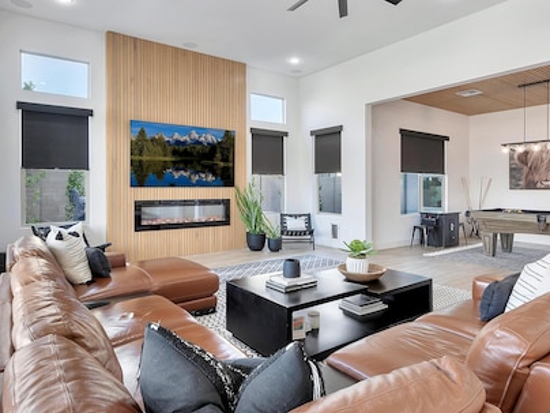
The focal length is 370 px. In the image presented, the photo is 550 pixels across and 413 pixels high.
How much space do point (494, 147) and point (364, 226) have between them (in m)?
4.44

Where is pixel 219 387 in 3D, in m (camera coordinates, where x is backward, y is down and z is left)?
(-0.97, 0.45, 0.13)

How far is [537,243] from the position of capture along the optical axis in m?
7.66

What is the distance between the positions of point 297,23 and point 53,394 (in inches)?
217

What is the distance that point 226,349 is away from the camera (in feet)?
6.45

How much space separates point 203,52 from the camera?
6662 millimetres

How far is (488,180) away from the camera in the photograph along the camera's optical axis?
342 inches

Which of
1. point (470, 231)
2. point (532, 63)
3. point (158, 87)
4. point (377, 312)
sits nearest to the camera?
point (377, 312)

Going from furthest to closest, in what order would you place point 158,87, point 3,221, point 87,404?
point 158,87 → point 3,221 → point 87,404

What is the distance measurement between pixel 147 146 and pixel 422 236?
223 inches

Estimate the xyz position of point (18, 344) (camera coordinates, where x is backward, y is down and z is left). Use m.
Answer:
(-1.19, 0.41, 0.77)

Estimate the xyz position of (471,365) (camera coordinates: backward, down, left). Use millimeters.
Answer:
(-1245, 528, -661)

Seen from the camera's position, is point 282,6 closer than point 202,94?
Yes

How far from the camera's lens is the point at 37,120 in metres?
5.48

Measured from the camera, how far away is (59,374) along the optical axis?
92 centimetres

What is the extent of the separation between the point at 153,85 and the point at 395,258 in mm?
5049

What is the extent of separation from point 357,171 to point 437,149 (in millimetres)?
2746

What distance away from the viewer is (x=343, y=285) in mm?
2989

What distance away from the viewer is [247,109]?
24.2ft

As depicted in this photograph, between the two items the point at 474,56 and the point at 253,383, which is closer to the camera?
the point at 253,383

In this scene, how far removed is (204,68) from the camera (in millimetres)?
6778

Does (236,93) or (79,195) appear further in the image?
(236,93)

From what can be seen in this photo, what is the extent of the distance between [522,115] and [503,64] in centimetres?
438
